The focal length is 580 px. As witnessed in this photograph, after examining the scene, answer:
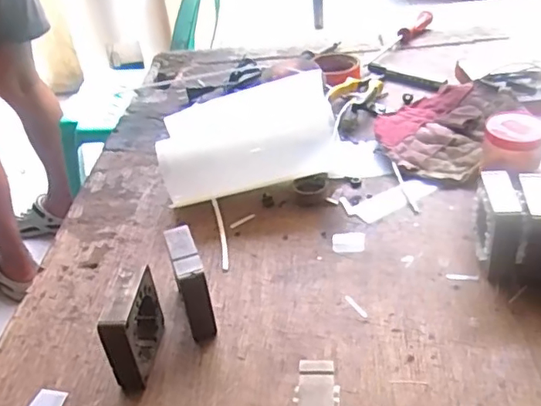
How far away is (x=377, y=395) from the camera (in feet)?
1.49

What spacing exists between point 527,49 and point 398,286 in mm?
2333

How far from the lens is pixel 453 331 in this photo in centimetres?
49.9

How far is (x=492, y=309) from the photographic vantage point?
51.2cm

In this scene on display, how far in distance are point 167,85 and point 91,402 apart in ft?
2.08

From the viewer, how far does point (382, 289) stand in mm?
541

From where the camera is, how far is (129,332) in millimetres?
447

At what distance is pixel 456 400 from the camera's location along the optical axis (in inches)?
17.52

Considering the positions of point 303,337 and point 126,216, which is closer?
point 303,337

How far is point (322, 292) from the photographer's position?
1.781 feet

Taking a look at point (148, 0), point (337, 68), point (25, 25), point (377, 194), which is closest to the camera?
point (377, 194)

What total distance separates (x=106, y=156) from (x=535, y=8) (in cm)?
233.9

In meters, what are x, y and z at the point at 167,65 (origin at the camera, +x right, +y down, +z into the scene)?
(-0.195, -0.258, 1.091)

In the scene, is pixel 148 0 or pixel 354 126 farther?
pixel 148 0

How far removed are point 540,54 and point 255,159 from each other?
91.39 inches

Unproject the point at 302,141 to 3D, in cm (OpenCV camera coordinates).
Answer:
(3.7, -7.3, 68.8)

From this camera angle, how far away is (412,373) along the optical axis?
467mm

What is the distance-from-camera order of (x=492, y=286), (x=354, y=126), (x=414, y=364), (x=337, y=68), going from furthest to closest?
(x=337, y=68) > (x=354, y=126) > (x=492, y=286) > (x=414, y=364)

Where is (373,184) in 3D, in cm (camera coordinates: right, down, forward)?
(12.1, -2.1, 68.1)

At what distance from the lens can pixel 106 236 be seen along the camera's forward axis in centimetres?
65.2

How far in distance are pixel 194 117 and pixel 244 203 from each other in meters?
0.12

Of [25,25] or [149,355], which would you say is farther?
[25,25]

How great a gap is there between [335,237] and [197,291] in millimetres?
182
